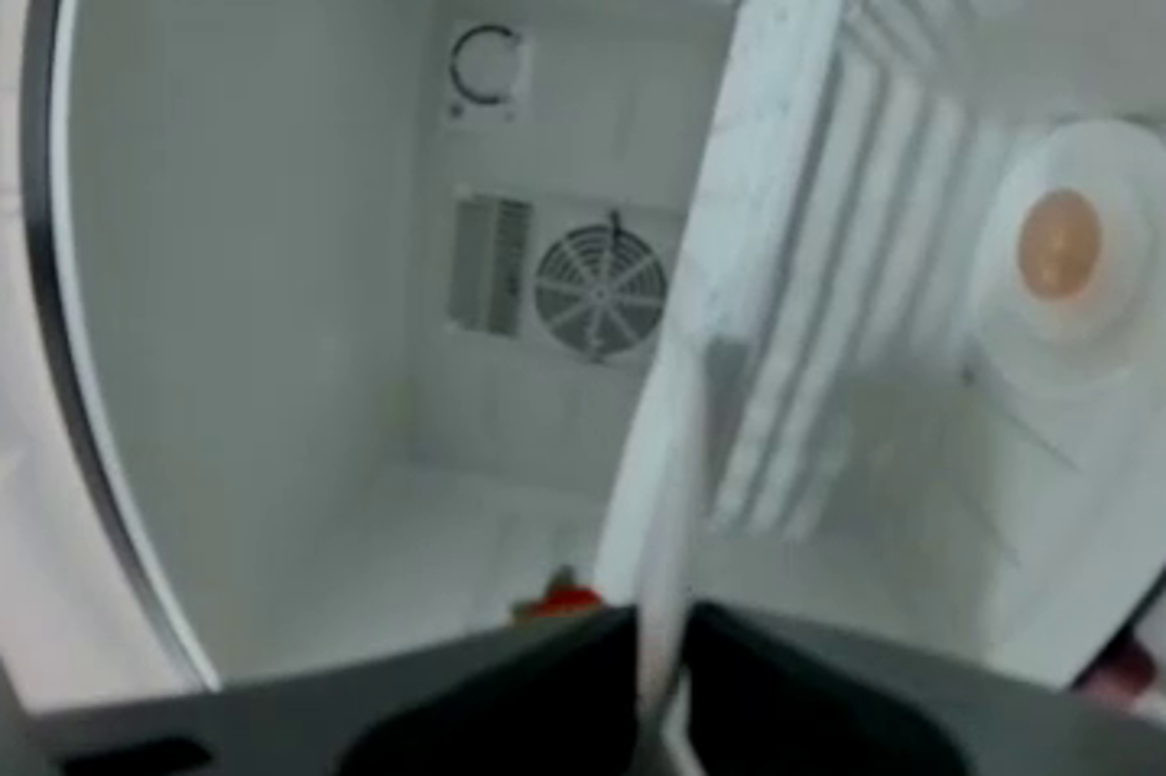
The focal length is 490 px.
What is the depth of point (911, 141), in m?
0.267
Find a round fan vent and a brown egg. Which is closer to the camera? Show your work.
Round fan vent: at (599, 287), depth ≈ 29.2 cm
Brown egg: at (1063, 228), depth ≈ 19.9 cm
Comparison: 19.9 < 29.2
Answer: brown egg
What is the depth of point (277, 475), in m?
0.205
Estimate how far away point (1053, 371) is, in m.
0.215
